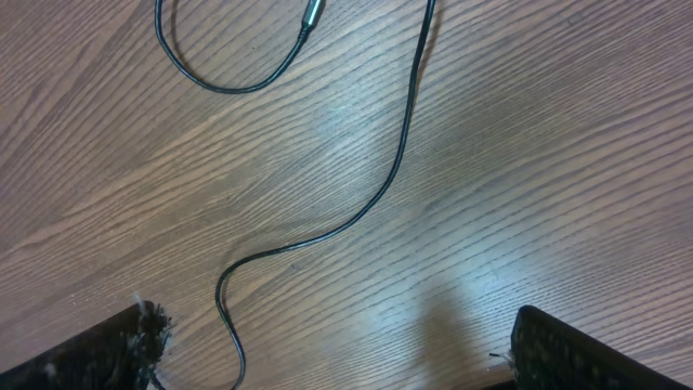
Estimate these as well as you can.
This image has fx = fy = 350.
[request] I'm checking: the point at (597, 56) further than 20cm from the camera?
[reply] yes
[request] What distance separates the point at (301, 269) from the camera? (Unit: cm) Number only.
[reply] 35.7
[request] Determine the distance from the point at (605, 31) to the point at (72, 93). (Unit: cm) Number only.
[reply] 47.9
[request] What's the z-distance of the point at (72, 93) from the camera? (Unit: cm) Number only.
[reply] 35.1
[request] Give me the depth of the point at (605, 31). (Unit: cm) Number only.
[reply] 26.1
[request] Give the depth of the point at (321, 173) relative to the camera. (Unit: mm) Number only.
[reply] 327
